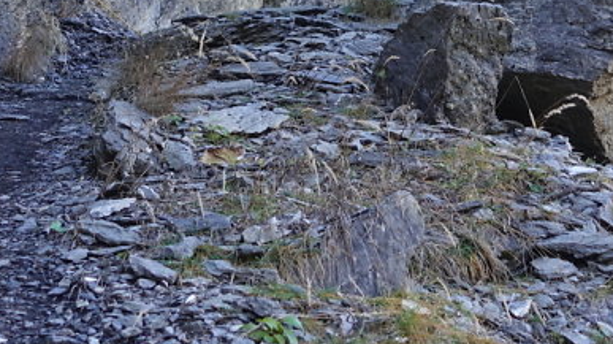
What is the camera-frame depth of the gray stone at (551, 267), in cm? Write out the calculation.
Edge pixels: (529, 265), (577, 270)
Actual span across the line of sight ≈ 24.3 cm
Span in pixels = √((577 - 529)² + (270 - 265)²) = 48 px
Focal length ≈ 1300 px
Depth = focal length · actual span / span in pixels = 1300 · 24.3 / 48 = 658.1 cm
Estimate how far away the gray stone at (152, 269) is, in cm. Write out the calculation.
Edge pixels: (126, 263), (178, 276)
Actual span across the line of sight ≈ 24.0 cm
Span in pixels = √((178 - 126)² + (276 - 263)²) = 54 px
Depth = focal length · actual span / span in pixels = 1300 · 24.0 / 54 = 577.8 cm
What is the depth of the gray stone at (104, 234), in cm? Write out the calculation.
Edge pixels: (78, 223), (137, 242)
Actual span across the line of sight ≈ 30.4 cm
Span in pixels = √((137 - 78)² + (242 - 223)²) = 62 px
Depth = focal length · actual span / span in pixels = 1300 · 30.4 / 62 = 637.4 cm
